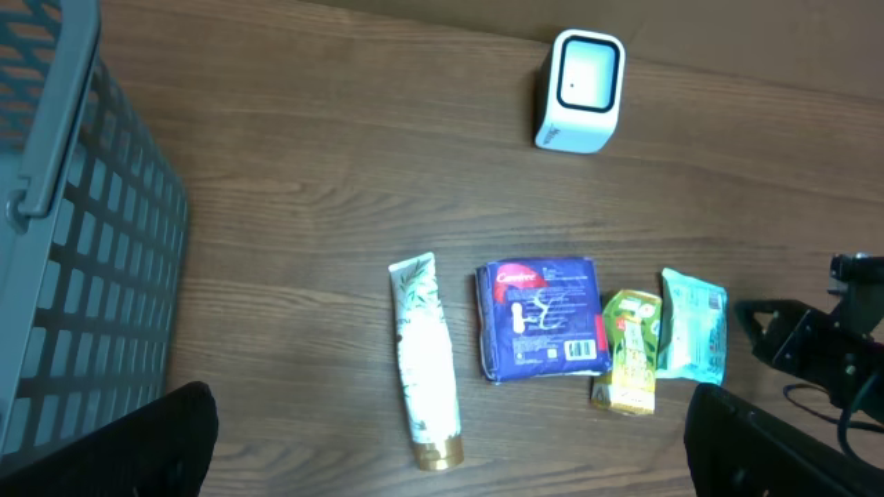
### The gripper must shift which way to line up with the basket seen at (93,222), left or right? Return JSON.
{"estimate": "left"}

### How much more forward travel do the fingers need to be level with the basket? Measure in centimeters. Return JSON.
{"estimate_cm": 19.0}

